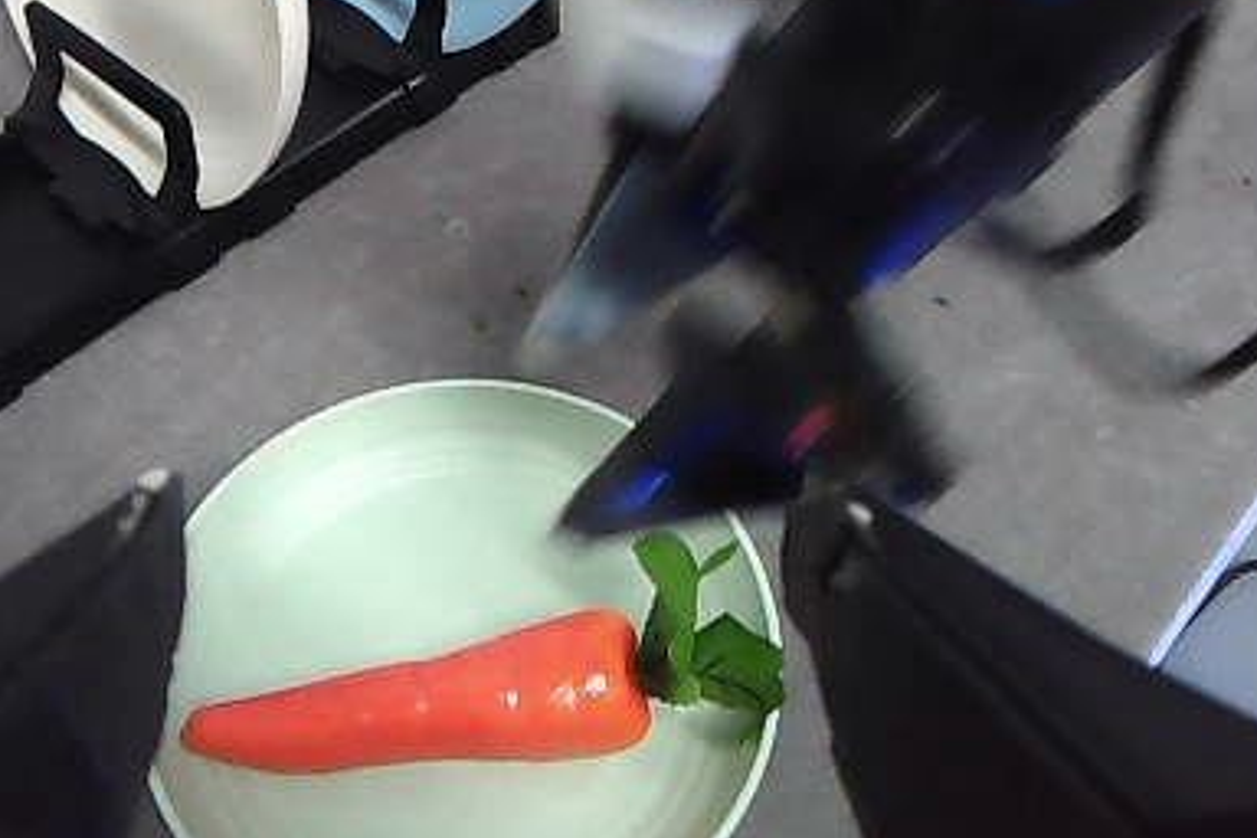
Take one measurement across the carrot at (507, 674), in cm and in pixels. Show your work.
Physical size ≈ 16.6 cm
Opposite edges: (202, 752), (728, 618)
Size in the image = sqrt((728 - 202)^2 + (752 - 618)^2) = 543 px
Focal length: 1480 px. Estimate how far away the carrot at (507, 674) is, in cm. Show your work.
Depth = focal length * physical size / size in the image = 1480 * 16.6 / 543 = 45.2 cm
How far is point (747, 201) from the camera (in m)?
0.332
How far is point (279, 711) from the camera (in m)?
0.454
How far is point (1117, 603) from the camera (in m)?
0.495
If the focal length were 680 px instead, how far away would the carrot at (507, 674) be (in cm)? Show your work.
Depth = focal length * physical size / size in the image = 680 * 16.6 / 543 = 20.8 cm
